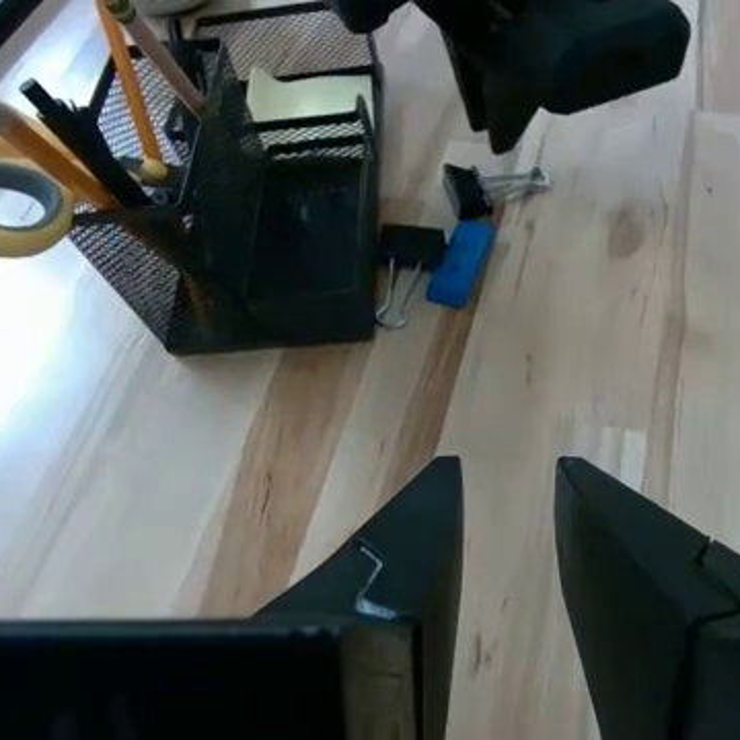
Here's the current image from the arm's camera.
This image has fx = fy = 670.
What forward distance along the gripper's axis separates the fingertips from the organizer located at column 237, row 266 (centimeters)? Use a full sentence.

Ignoring sideways offset, the organizer located at column 237, row 266 is ahead of the fingertips along the tool axis by 21cm.

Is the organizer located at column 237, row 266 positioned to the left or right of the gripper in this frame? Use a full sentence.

In this image, the organizer located at column 237, row 266 sits on the gripper's left.

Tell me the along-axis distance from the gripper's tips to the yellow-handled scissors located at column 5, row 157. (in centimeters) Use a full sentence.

The gripper's remaining advance to be level with the yellow-handled scissors located at column 5, row 157 is 13cm.

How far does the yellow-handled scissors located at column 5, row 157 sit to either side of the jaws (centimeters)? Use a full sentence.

Compared with the fingertips, the yellow-handled scissors located at column 5, row 157 sits off to the side by 16cm left.

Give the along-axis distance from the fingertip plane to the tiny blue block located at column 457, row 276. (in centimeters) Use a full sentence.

The fingertips would come level with the tiny blue block located at column 457, row 276 after a forward move of 23cm.

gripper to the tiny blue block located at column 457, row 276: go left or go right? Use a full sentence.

Measured against the claw, the tiny blue block located at column 457, row 276 lies left.

